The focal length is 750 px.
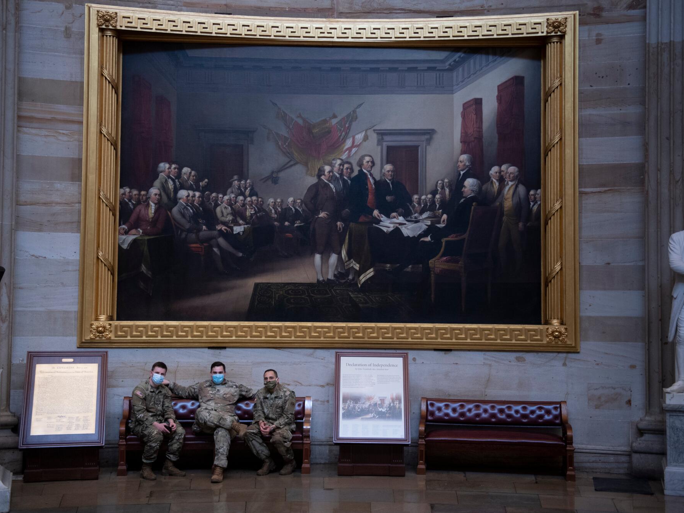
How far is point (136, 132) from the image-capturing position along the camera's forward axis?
9814mm

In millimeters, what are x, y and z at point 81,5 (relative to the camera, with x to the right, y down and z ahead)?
(-3399, -3278, 9729)

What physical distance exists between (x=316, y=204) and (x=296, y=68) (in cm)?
183

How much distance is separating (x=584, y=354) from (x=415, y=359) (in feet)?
7.13

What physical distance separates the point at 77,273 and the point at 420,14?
5.67 m

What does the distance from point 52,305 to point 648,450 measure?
7.73 meters

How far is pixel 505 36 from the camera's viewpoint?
32.0 ft

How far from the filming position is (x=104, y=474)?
30.0 feet

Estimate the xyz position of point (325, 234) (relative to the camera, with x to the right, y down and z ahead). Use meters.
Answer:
(-0.23, -0.29, 9.96)

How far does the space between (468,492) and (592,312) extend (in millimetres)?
2899

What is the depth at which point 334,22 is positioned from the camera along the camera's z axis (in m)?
9.88

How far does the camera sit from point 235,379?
9813 millimetres

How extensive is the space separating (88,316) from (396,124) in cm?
472

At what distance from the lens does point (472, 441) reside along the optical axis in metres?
9.09

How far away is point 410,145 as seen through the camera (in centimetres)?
997

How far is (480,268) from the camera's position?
9849 millimetres

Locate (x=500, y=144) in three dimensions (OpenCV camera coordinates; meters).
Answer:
(2.08, -1.48, 9.88)

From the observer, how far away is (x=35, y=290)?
31.3 ft
